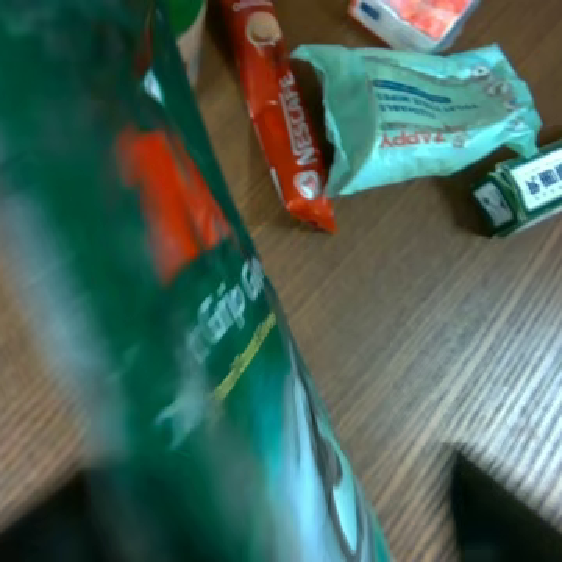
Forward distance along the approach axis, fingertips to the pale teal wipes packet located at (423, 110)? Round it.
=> 18 centimetres
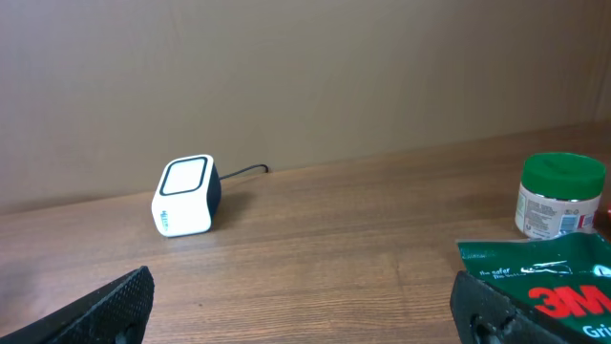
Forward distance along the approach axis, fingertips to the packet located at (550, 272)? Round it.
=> 16 centimetres
